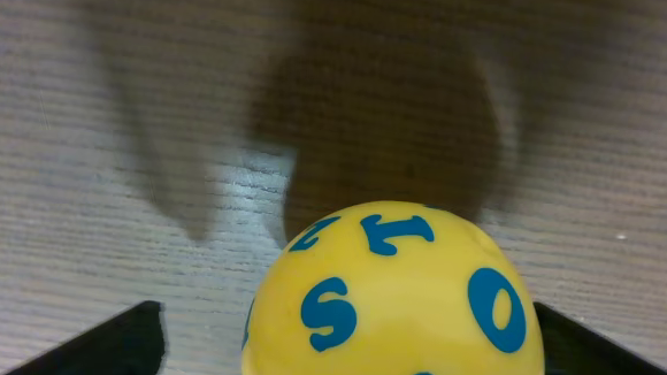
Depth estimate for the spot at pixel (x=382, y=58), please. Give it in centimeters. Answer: Depth: 8.6 centimeters.
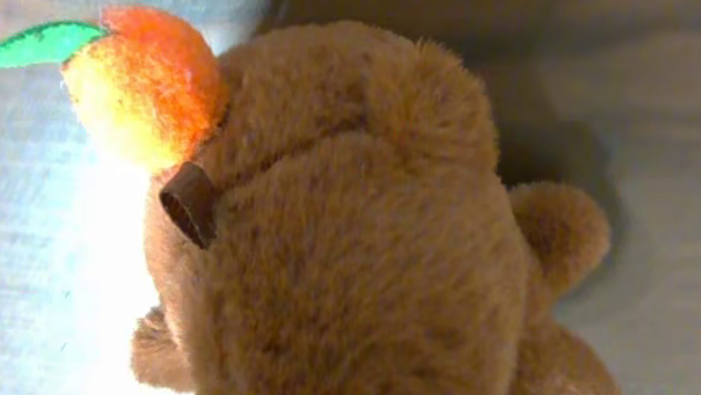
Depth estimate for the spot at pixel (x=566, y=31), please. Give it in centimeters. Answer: Depth: 10.5 centimeters.
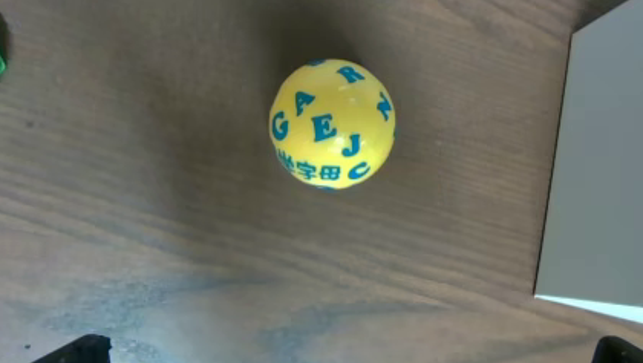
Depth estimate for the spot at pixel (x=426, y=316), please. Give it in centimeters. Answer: Depth: 29.3 centimeters.
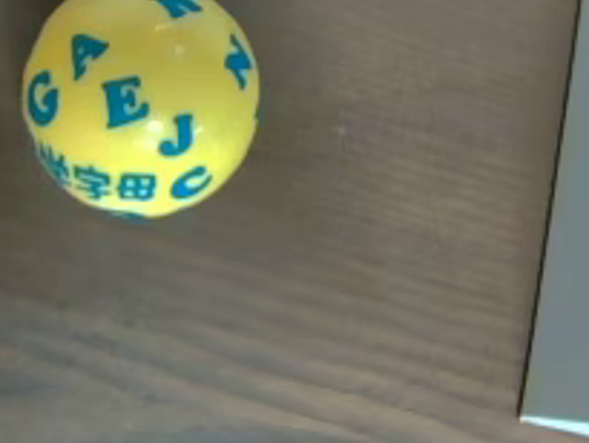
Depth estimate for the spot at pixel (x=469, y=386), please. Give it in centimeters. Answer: Depth: 32.6 centimeters.
